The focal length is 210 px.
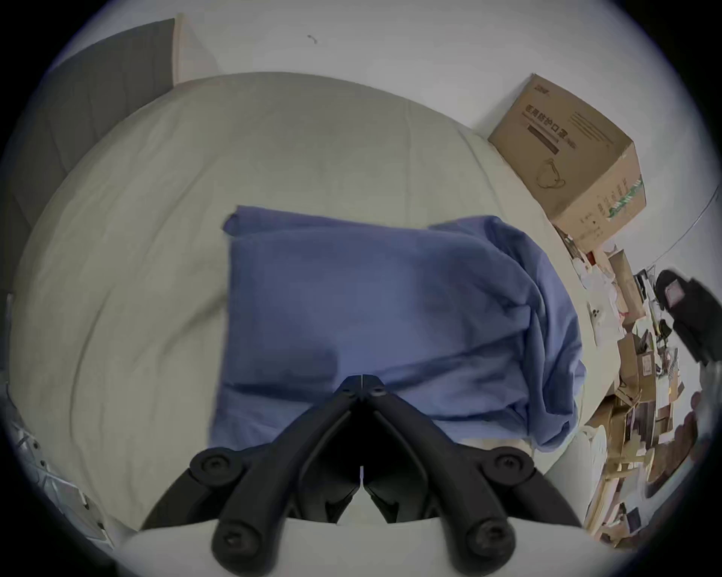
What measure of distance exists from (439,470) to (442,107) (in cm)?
113.8

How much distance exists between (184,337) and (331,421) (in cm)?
13.2

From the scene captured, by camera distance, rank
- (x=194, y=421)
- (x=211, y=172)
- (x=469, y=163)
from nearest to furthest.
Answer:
1. (x=194, y=421)
2. (x=211, y=172)
3. (x=469, y=163)

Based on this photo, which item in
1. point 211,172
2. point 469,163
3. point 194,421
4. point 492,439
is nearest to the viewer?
point 194,421

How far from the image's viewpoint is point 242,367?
129 mm

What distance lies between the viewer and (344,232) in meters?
0.183

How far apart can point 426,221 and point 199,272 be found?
253mm

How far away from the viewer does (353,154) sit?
27.8 centimetres

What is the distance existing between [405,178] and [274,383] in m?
0.304

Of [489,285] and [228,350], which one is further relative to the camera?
[489,285]

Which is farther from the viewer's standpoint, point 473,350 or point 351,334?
point 473,350

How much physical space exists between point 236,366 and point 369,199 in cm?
21.8

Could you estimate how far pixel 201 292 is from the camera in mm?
140

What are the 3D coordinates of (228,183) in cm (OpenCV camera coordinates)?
(-14.9, -12.0, 19.1)

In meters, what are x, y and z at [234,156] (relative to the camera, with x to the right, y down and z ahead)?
(-0.167, -0.175, 0.212)

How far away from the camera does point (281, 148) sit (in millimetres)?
242

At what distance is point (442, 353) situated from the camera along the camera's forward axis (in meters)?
0.175

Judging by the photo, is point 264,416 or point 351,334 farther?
point 351,334

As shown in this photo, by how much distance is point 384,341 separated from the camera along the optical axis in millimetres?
166

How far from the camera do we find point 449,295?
200 millimetres

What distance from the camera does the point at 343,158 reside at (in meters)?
0.266

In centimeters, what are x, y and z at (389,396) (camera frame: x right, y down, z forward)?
(1.2, 4.6, 8.4)

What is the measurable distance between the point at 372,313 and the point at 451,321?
80 millimetres
